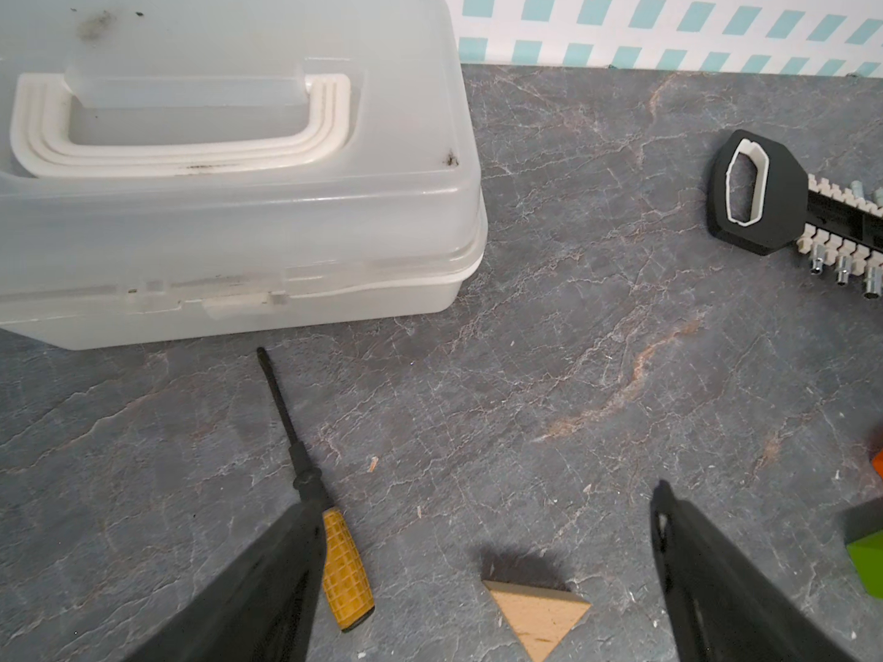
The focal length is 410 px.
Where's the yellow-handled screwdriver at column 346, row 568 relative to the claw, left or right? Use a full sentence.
The yellow-handled screwdriver at column 346, row 568 is positioned to the gripper's left.
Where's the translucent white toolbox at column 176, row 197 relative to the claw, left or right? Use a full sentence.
The translucent white toolbox at column 176, row 197 is positioned to the gripper's left.
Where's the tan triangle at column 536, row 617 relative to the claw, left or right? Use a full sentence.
The tan triangle at column 536, row 617 is positioned to the gripper's right.
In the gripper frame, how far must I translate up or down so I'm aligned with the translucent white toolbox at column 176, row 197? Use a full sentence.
In the gripper frame, the vertical correction needed to align with the translucent white toolbox at column 176, row 197 is 4.8 cm up.
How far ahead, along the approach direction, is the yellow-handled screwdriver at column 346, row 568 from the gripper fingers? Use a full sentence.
Ignoring sideways offset, the yellow-handled screwdriver at column 346, row 568 is ahead of the fingertips along the approach axis by 7.2 cm.
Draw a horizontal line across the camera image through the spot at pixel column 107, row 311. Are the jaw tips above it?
No.
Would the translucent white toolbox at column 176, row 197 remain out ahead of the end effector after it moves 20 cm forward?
No.
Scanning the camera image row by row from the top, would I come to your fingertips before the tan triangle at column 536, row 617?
Yes.
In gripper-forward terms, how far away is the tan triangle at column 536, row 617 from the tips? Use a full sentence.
To be level with the tan triangle at column 536, row 617, the gripper must still advance 6.0 cm.
